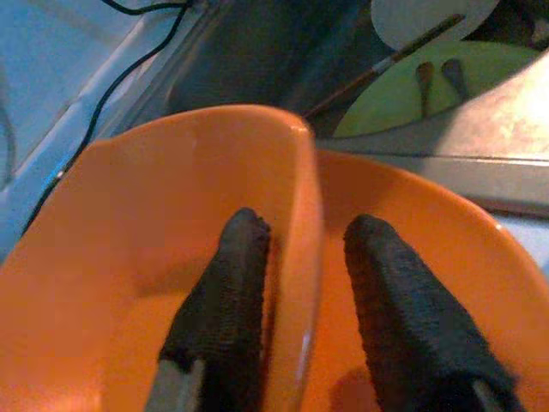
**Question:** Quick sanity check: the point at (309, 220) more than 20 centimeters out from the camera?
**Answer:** No.

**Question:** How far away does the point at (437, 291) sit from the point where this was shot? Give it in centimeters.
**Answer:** 6.7 centimeters.

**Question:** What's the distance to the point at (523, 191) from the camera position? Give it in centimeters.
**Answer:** 13.3 centimeters.

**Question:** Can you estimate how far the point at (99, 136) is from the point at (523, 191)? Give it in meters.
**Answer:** 0.408 meters.

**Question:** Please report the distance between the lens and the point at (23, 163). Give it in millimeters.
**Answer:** 378 millimeters.

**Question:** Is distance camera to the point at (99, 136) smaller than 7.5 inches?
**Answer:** No.

